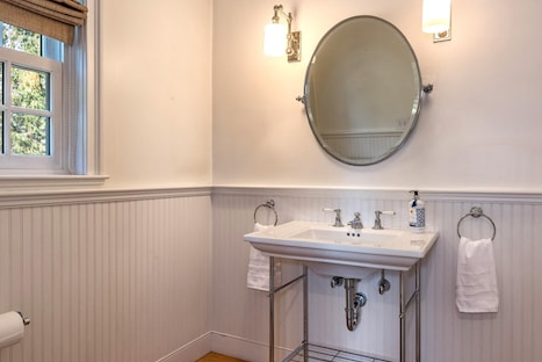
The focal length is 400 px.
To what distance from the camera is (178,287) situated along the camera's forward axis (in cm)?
233

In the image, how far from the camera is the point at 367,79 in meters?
2.13

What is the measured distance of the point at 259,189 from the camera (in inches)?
94.7

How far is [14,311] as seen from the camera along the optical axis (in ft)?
4.88

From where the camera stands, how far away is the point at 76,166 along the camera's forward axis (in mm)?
1800

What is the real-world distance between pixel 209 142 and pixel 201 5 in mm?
859

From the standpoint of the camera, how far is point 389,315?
6.77 feet

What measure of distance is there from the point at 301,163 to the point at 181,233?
2.69ft

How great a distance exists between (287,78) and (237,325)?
5.10 ft

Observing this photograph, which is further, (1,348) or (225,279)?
(225,279)

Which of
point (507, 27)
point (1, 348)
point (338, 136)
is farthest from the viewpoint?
point (338, 136)

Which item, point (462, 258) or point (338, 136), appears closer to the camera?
point (462, 258)

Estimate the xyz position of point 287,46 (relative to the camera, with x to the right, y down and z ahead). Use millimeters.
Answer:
(94, -774, 2291)

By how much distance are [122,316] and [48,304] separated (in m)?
0.42

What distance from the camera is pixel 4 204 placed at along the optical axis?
4.81 feet

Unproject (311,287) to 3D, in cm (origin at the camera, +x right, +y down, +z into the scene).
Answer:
(23, 60, 225)

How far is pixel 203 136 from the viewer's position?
2.53 metres

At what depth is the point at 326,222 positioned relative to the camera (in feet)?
7.29

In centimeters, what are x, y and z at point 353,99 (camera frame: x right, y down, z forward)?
(45, -45, 216)

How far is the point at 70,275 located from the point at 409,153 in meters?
1.70

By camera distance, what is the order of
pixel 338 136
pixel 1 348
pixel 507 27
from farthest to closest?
pixel 338 136, pixel 507 27, pixel 1 348

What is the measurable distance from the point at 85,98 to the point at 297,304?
1.56 meters

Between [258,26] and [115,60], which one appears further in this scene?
[258,26]
